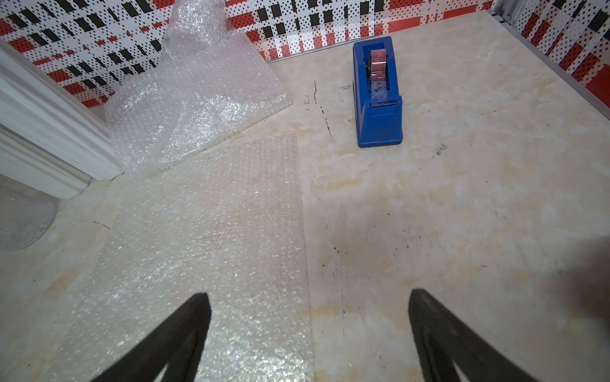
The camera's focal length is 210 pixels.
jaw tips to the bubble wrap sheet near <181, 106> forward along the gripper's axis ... 0.309 m
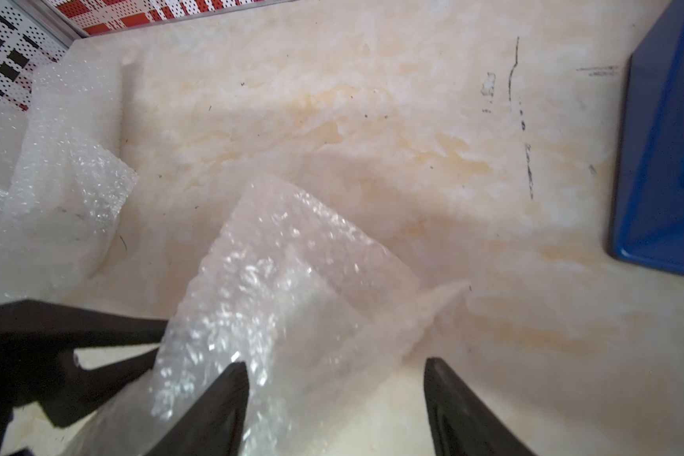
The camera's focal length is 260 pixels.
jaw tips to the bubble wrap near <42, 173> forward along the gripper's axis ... 0.196 m
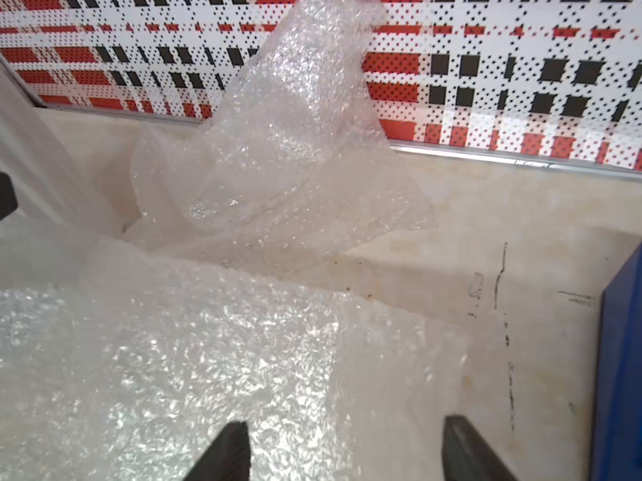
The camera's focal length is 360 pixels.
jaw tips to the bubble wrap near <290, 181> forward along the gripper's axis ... 0.310 m
